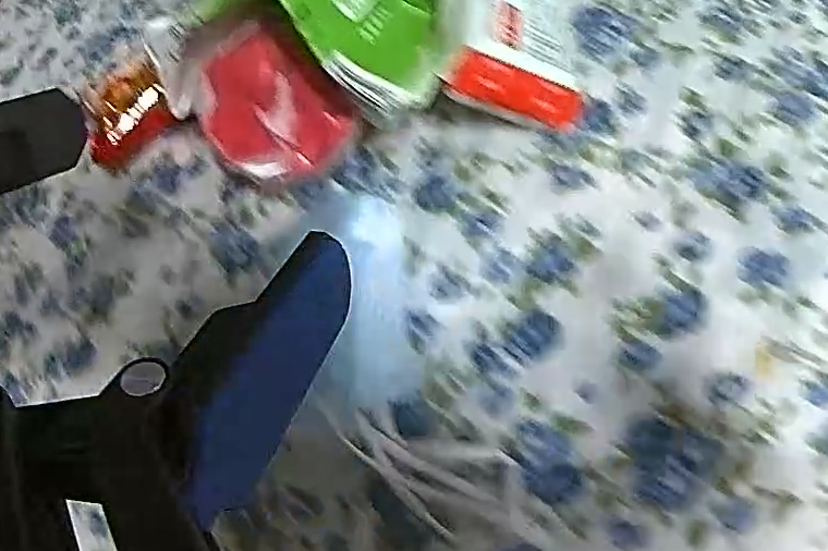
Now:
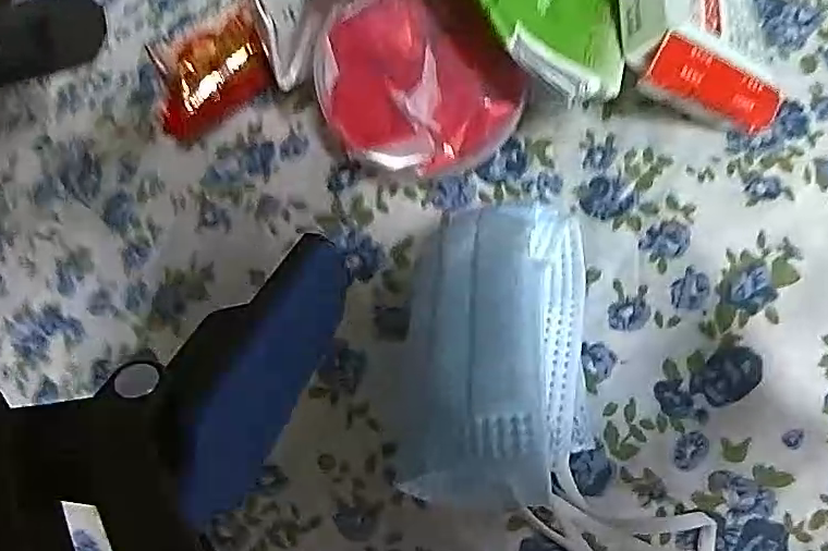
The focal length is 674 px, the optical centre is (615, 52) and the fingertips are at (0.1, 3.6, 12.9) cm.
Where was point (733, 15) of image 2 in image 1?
[536, 30]
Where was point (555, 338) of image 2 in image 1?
[380, 308]
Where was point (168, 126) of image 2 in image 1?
[97, 157]
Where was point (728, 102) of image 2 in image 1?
[531, 105]
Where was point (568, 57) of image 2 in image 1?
[381, 76]
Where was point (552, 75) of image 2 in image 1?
[369, 93]
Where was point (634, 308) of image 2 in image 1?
[455, 283]
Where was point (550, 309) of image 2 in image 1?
[376, 285]
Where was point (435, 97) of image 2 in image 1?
[290, 117]
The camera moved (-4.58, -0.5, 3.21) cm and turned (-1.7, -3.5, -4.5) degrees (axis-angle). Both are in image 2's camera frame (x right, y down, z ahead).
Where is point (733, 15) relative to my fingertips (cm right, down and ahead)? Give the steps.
Same point in image 1: (536, 30)
Lens distortion: small
Without the rotation = (536, 30) rotated by (1.7, 3.5, 4.5) degrees = (580, 6)
Disparity in x = 580 - 733 = -153 px
Pixels from centre = 580 - 615 = -35 px
Depth = (focal length * move right - pixels from centre * move ahead) / disparity = (674 * (-4.58) - (-35) * 3.21) / (-153) = (-3086.92 - (-112.35)) / (-153) = -2974.57 / (-153) = 19.4 cm
Right of the camera = (x - centre x) * depth / focal length = (733 - 615) * 19.4 / 674 = 3.4 cm
Down from the camera = (y - centre y) * depth / focal length = (15 - 52) * 19.4 / 674 = -1.1 cm
From the fingertips = (right, down, depth) - fingertips = (3.4, -1.1, 19.4) - (0.1, 3.6, 12.9) = (3.3, -4.7, 6.5) cm
Between the fingers? no
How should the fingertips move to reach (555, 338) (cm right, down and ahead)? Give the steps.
Same point in image 1: (380, 308)
Lens distortion: too large to triangulate
Depth ~ 12.7 cm
Right of the camera ~ -1.2 cm
Down from the camera ~ 5.8 cm
From the fingertips = (right, down, depth) - fingertips = (-1.2, 5.8, 12.7) - (0.1, 3.6, 12.9) = (-1.3, 2.2, -0.2) cm
Between the fingers? no
